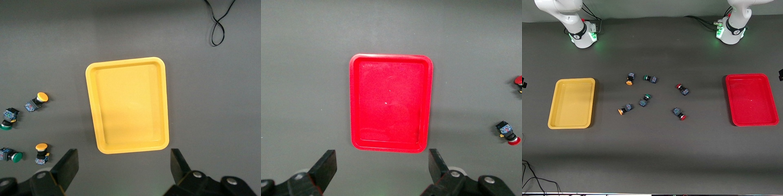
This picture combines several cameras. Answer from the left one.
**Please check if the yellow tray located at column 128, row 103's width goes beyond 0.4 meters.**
no

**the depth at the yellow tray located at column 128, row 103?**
571 millimeters

